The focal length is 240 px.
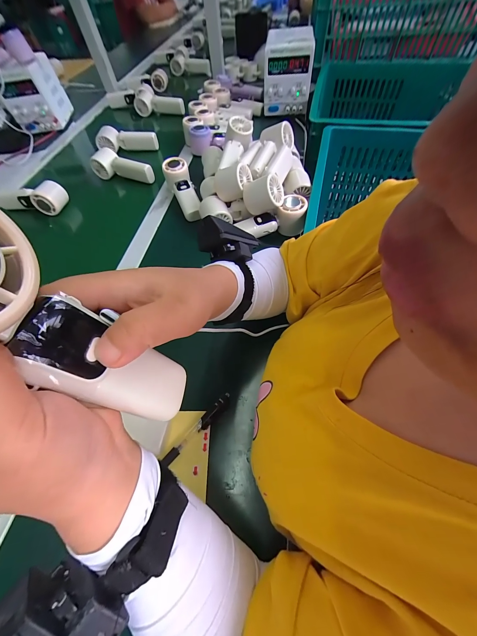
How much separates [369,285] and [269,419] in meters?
0.152

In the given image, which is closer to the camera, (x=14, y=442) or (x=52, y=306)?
(x=14, y=442)

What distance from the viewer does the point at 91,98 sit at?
102.9 cm

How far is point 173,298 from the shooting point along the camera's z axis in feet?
0.474

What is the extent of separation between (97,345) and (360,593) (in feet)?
0.643

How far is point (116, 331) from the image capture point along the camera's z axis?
0.394 ft

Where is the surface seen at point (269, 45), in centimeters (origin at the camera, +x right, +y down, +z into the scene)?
(7.7, -67.7, 60.8)

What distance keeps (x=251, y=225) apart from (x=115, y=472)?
420 mm

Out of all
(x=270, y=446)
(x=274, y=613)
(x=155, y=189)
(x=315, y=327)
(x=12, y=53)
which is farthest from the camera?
(x=12, y=53)

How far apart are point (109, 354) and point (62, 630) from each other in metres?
0.124

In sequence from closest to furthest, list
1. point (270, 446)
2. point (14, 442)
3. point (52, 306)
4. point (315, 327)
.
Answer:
1. point (14, 442)
2. point (52, 306)
3. point (270, 446)
4. point (315, 327)

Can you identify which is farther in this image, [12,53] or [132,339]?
[12,53]

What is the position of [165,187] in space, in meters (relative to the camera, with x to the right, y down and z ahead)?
(-0.176, -0.315, 0.591)

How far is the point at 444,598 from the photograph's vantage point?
10.6cm

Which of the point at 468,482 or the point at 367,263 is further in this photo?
the point at 367,263

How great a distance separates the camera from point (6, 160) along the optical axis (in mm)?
728

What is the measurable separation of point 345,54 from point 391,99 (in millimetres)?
205

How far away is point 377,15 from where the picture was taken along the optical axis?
707mm

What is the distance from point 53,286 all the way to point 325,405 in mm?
203

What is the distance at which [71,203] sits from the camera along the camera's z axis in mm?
601

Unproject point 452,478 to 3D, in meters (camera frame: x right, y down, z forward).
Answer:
(0.109, 0.082, 0.125)

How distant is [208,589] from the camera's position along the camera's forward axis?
15.6 cm

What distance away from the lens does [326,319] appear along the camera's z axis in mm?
241
